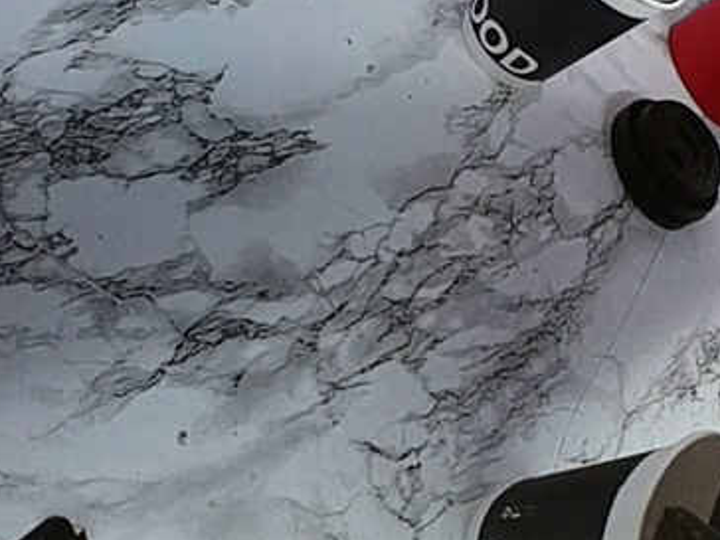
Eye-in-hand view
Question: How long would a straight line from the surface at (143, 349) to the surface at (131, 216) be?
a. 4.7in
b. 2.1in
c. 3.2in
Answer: b

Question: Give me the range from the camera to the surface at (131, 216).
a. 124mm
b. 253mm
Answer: b

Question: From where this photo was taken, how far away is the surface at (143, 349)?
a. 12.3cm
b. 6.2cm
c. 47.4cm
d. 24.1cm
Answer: d

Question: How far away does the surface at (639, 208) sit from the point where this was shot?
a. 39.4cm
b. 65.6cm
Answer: a

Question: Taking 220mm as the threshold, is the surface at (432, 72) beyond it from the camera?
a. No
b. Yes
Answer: b

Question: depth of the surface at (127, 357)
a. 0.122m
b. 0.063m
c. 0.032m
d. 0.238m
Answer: d

